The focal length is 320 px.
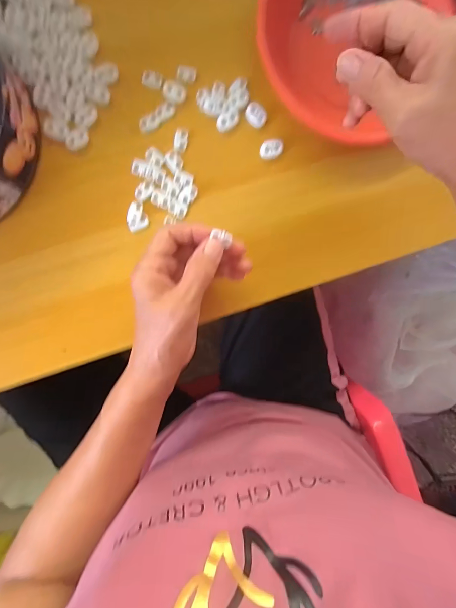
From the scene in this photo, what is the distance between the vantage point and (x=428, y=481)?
0.57 metres

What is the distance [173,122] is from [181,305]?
0.19m

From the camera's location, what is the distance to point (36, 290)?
1.030ft

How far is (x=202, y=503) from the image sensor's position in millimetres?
230

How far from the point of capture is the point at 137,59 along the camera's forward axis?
30.6 centimetres

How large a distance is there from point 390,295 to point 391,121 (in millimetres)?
311

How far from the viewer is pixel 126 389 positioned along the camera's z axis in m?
0.27

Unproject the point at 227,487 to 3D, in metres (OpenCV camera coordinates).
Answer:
(0.000, 0.138, 0.241)

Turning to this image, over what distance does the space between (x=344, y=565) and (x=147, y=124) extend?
0.37 m

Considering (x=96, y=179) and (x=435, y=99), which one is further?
(x=96, y=179)

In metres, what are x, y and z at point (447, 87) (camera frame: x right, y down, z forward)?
(0.138, -0.137, 0.202)

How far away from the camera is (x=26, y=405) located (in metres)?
0.41

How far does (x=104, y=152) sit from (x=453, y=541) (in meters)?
0.39

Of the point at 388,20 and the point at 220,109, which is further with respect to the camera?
the point at 220,109

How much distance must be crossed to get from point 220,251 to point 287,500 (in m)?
0.19

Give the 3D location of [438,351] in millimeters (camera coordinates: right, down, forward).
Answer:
(348, 78, 530)

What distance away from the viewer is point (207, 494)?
0.777 feet

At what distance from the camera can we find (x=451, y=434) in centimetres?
92.1

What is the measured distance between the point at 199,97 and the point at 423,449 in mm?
1042

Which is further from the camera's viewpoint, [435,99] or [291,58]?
[291,58]

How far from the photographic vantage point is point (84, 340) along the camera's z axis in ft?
1.06
